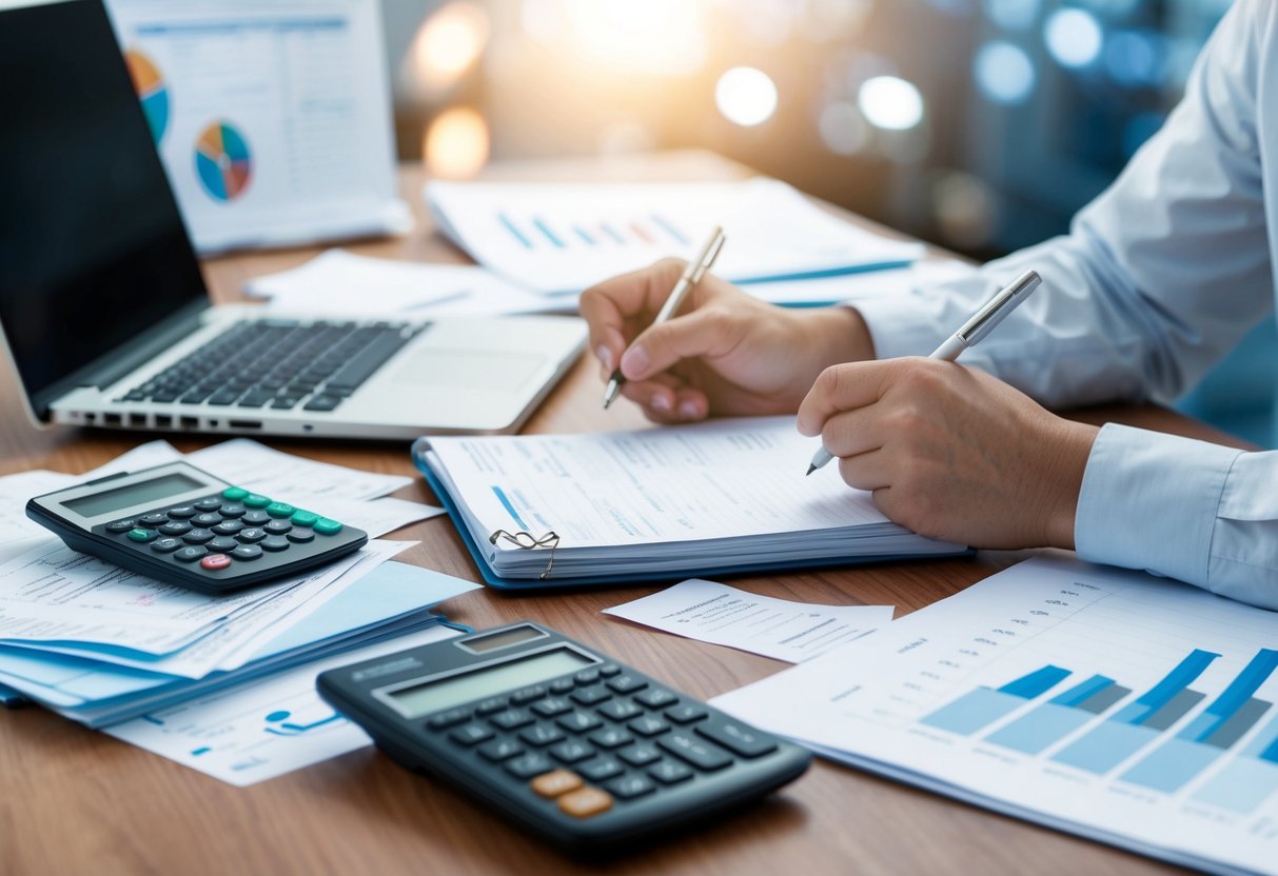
Operator: I need the width of the shirt cuff seen at x=1152, y=502. (in mm)
Robot: 75
Operator: From this photo, how wide is the silver pen seen at x=969, y=332? (in mm)
Robot: 9
Operator: So how far away from us is the shirt cuff seen at x=1152, y=502 in this picture? (in mm)
Robot: 795
Operator: The calculator seen at x=558, y=736: how long? (in mm)
Robot: 164
Operator: Pick the nearer of the financial document seen at x=751, y=619 and the laptop keyboard seen at x=277, y=365.
Robot: financial document
